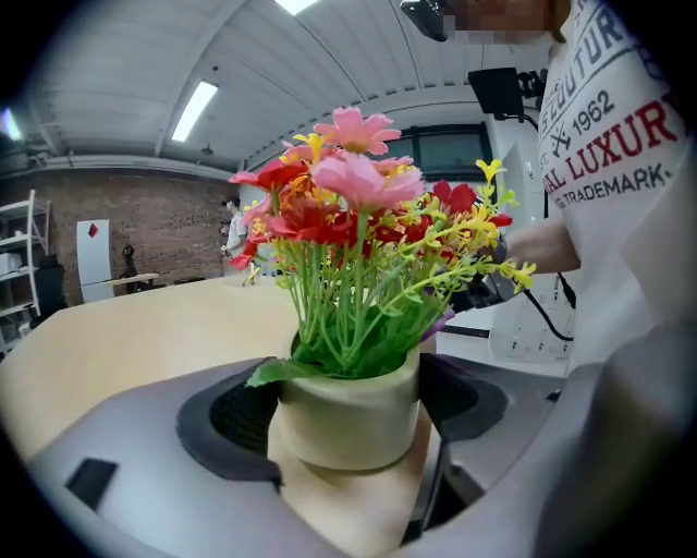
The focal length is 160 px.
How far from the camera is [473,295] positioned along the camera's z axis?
0.19 metres

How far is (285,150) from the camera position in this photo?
2.47 metres

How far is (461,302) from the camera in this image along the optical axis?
0.684 feet
